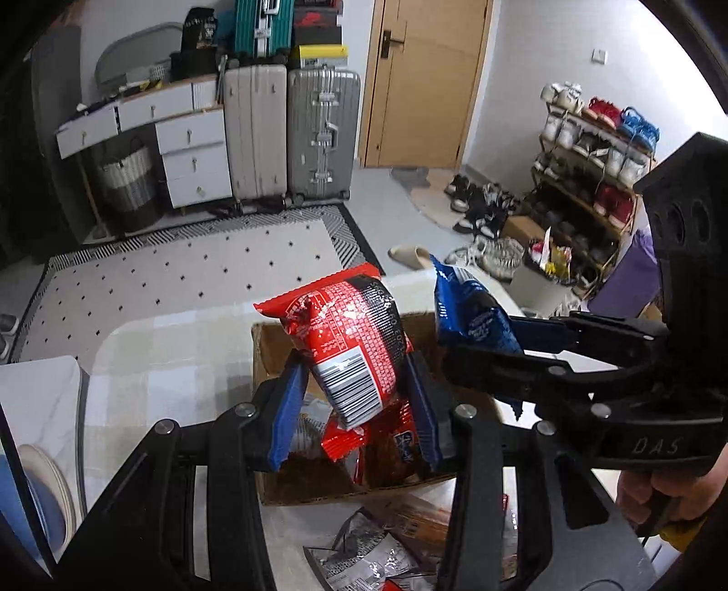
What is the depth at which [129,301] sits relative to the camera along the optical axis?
1031 millimetres

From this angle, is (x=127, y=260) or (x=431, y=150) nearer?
(x=127, y=260)

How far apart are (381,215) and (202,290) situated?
1148 mm

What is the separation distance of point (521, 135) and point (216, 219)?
2.37 metres

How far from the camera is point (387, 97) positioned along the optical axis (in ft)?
6.05

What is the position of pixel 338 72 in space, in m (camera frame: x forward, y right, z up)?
(1.194, -0.109, 1.171)

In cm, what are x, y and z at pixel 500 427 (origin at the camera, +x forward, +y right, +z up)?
(6.3, 3.9, -3.9)

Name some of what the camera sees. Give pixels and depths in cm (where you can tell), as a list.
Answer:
- checked table [150, 363]: 34.2 cm
- dotted rug [181, 272]: 121.2 cm
- shoe rack [587, 150]
- red packet [350, 345]: 10.3 cm
- open cardboard box [272, 350]

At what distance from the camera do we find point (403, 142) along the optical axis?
7.163 feet

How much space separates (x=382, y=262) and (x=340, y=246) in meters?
0.24

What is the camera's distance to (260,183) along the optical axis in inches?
59.24

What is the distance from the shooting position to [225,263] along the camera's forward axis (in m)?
1.29

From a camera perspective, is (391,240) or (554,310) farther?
(391,240)

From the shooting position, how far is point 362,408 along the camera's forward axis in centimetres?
10.6

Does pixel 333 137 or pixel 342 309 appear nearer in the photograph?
pixel 342 309

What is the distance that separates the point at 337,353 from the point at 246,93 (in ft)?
4.99

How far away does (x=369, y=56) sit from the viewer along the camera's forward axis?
154.1 centimetres

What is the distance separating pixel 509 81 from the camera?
1.65 meters
